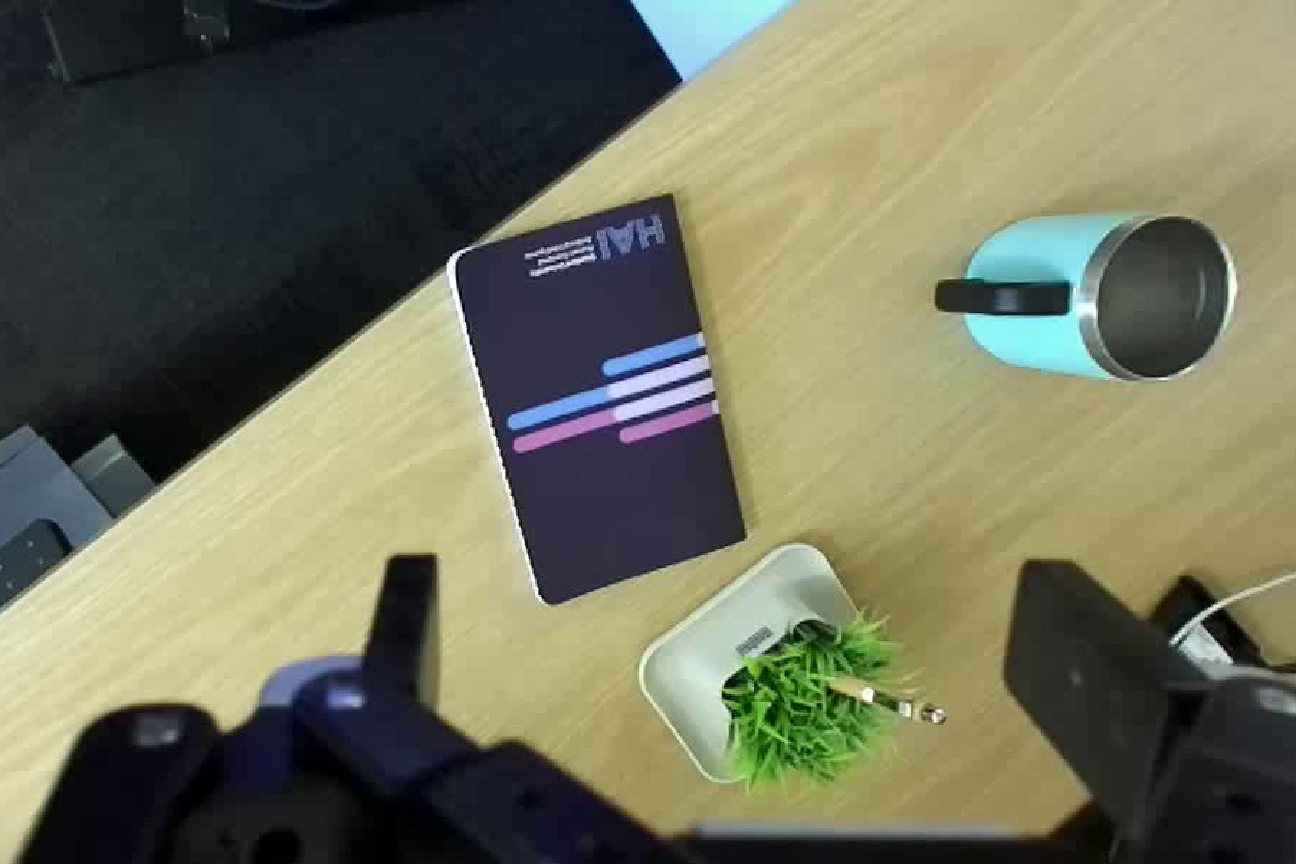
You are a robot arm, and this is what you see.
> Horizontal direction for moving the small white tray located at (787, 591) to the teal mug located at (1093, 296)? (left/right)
right
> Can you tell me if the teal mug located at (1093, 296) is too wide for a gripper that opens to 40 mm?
yes
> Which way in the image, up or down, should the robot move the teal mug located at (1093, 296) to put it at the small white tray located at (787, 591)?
down
